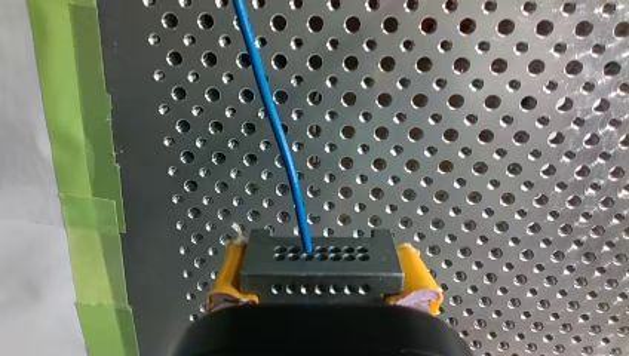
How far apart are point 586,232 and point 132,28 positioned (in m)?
0.299

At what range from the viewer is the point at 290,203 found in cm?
29.0

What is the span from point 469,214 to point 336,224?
0.085 meters

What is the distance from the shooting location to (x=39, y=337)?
14.24 inches

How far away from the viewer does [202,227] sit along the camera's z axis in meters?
0.303

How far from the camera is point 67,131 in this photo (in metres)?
0.279

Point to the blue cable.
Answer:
(278, 134)

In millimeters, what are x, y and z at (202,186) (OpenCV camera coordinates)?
(-74, -3, 289)

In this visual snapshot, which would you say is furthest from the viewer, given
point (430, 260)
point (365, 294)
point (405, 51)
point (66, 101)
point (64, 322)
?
point (64, 322)

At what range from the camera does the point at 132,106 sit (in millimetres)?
269

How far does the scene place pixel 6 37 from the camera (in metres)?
0.258

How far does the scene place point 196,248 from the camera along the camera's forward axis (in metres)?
0.311

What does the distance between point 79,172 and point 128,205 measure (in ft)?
0.119

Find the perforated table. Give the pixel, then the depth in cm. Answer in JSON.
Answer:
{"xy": [481, 149], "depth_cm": 26.5}

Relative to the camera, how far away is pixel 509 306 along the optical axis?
31.4 cm

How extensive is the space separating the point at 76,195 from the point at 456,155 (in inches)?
9.71

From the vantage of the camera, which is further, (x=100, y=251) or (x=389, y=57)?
(x=100, y=251)

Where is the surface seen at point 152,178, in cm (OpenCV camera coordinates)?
(-10.6, -0.8, 28.9)

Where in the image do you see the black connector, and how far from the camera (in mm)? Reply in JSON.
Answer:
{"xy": [321, 263], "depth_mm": 115}

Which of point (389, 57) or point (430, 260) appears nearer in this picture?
point (389, 57)
